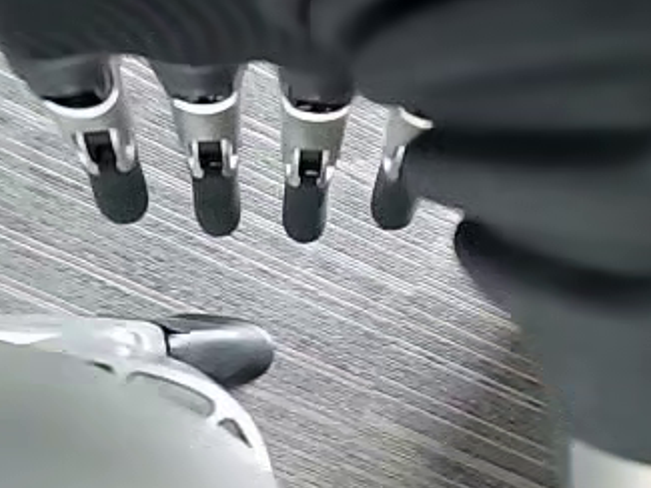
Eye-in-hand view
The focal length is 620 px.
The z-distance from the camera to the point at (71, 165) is 616 millimeters.
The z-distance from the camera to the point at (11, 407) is 191 millimeters.
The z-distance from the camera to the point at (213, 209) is 211 millimeters.
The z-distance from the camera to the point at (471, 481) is 633 millimeters.
